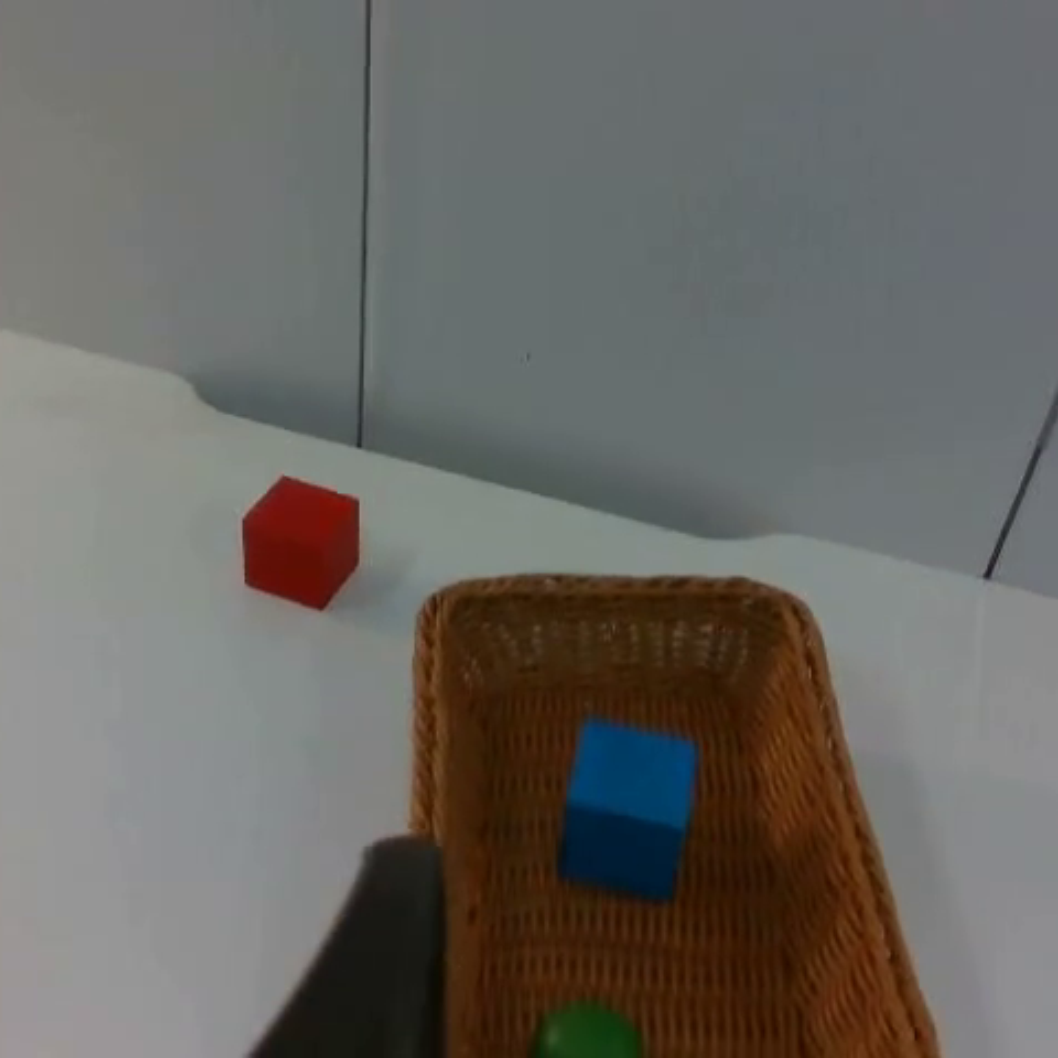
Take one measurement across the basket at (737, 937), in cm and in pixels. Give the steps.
Physical size ≈ 18.8 cm
Edges: (411, 817), (865, 817)
Size in pixels = 865 - 411 = 454 px
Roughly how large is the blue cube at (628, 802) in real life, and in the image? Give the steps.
Physical size ≈ 6.9 cm
Edges: (612, 889), (643, 731)
Size in pixels = √((643 - 612)² + (889 - 731)²) = 161 px
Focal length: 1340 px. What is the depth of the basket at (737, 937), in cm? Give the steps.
Distance = focal length · physical size / size in pixels = 1340 · 18.8 / 454 = 55.5 cm
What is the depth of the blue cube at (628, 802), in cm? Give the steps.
Distance = focal length · physical size / size in pixels = 1340 · 6.9 / 161 = 57.4 cm
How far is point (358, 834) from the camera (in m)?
0.620
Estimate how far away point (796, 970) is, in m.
0.556
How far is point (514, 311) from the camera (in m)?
0.788
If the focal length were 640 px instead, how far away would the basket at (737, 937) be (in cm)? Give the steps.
Distance = focal length · physical size / size in pixels = 640 · 18.8 / 454 = 26.5 cm
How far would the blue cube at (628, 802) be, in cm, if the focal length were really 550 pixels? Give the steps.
Distance = focal length · physical size / size in pixels = 550 · 6.9 / 161 = 23.6 cm
